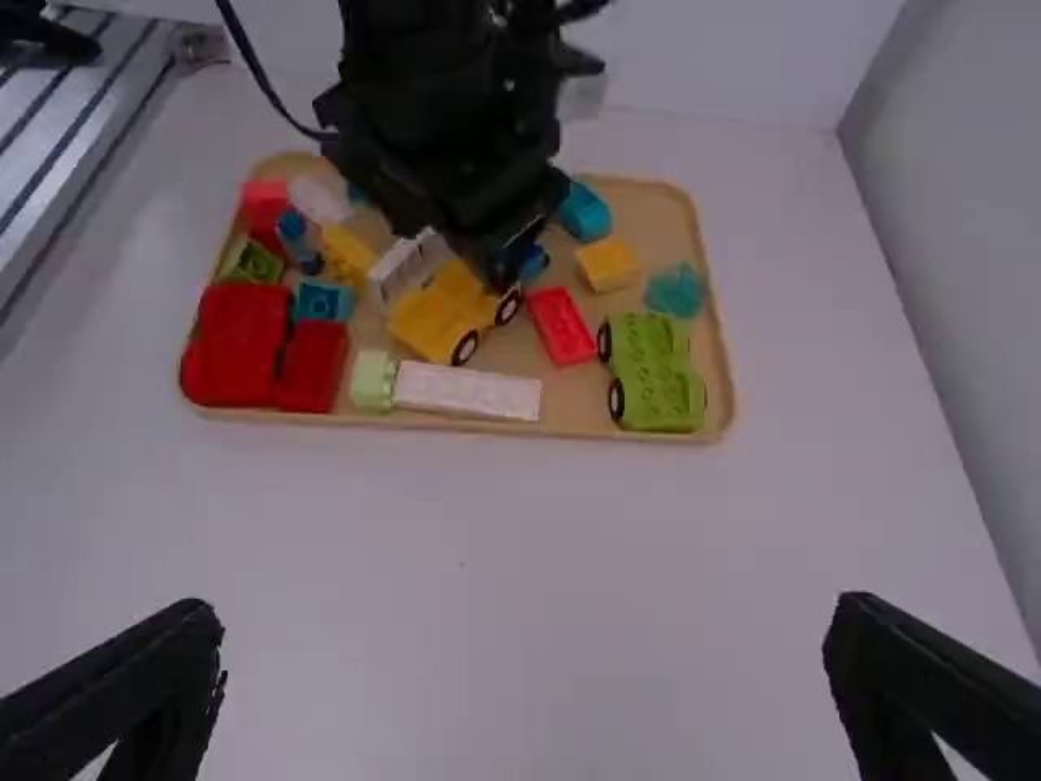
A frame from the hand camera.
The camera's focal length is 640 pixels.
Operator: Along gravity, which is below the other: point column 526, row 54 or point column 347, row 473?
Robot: point column 347, row 473
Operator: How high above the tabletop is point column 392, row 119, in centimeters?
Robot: 20.9
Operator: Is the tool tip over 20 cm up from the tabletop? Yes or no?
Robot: Yes.
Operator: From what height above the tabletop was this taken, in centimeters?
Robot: 36.8
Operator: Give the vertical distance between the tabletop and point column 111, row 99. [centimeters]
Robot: 3.1
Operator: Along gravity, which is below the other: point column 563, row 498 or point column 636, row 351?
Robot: point column 563, row 498
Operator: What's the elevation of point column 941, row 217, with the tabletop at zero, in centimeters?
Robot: 4.8
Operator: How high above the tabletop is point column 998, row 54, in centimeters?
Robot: 14.8
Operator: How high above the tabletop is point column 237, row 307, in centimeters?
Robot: 2.8
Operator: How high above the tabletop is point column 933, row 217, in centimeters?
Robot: 4.2
